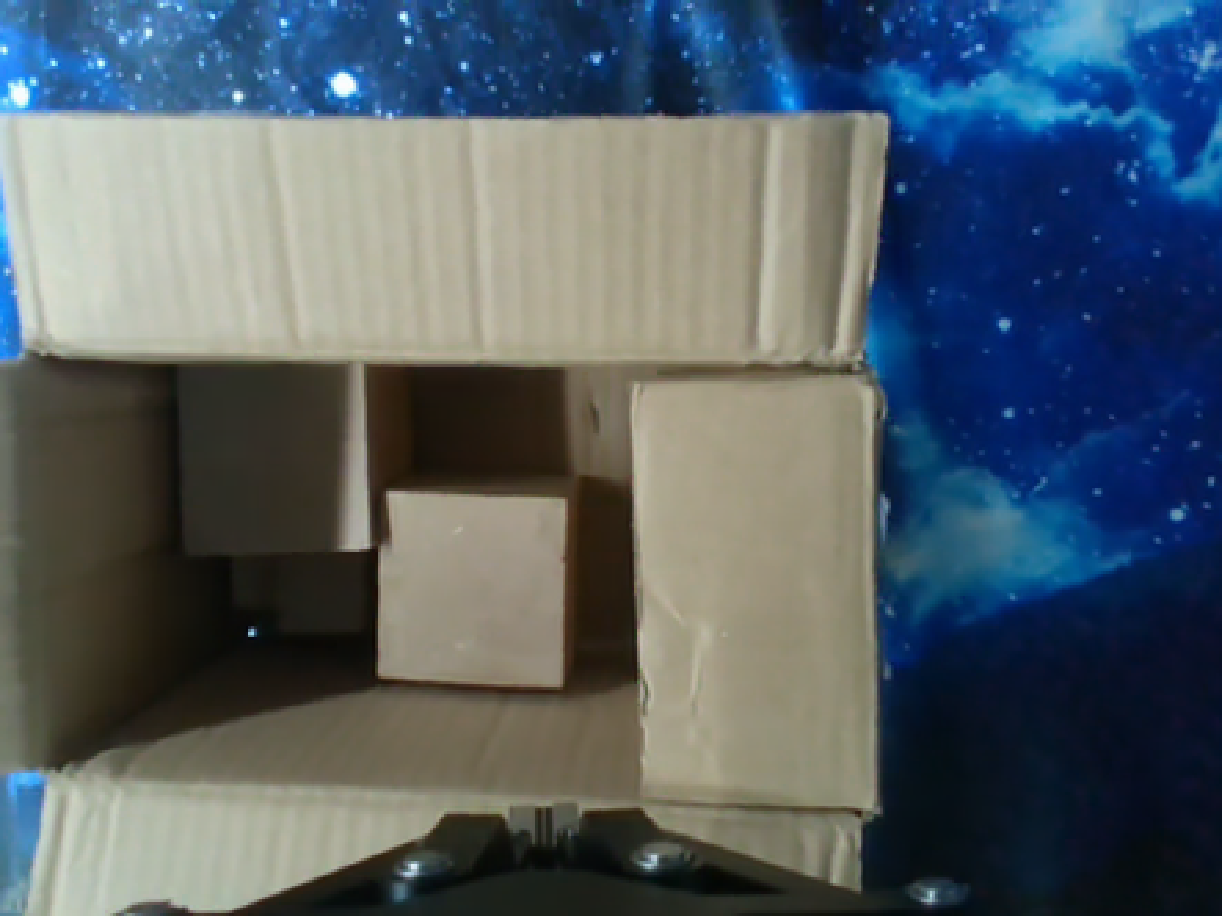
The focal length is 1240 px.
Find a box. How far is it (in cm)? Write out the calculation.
Pixel: (481, 547)
Edges: (474, 686), (479, 485)
Size in pixels = √((479 − 474)² + (686 − 485)²) = 201 px
Physical size ≈ 6.2 cm
Distance from the camera = focal length × physical size ÷ size in pixels = 1240 × 6.2 ÷ 201 = 38.2 cm
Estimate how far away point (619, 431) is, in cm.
42.7
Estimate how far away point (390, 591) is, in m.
0.379
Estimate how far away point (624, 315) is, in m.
0.281
